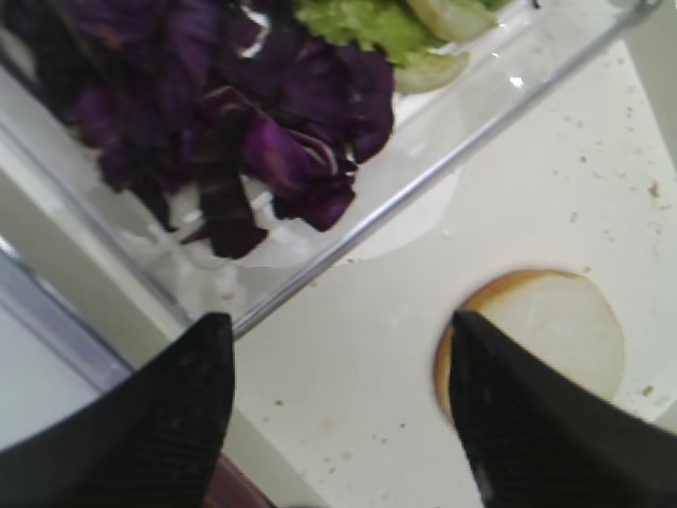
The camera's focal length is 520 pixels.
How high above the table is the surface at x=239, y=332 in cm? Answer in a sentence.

Its height is 0.0 cm.

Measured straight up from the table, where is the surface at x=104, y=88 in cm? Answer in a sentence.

Its height is 2.4 cm.

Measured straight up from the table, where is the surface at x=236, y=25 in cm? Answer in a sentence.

Its height is 1.8 cm.

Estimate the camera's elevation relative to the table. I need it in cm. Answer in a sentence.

It's 19.3 cm up.

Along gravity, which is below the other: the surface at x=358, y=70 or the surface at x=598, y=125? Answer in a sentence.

It's the surface at x=598, y=125.

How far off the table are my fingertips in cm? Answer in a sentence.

The tips are 8.8 cm up.

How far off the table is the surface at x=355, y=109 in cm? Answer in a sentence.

It's 1.9 cm up.

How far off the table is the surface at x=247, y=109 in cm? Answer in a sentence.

Its height is 2.1 cm.

